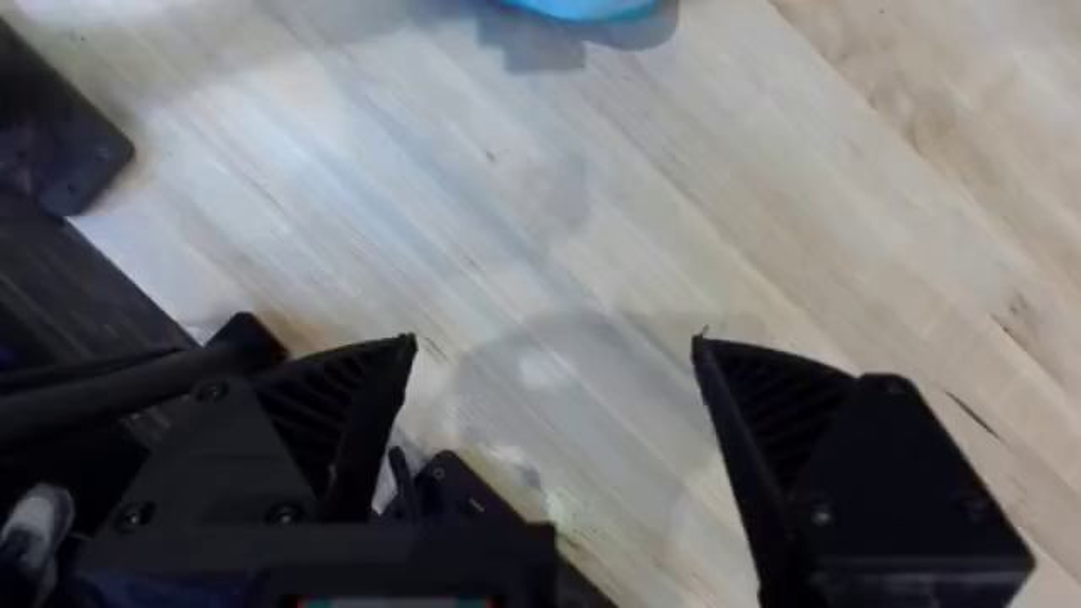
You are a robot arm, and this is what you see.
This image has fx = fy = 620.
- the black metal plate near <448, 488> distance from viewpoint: 431 mm
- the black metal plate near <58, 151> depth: 422 mm
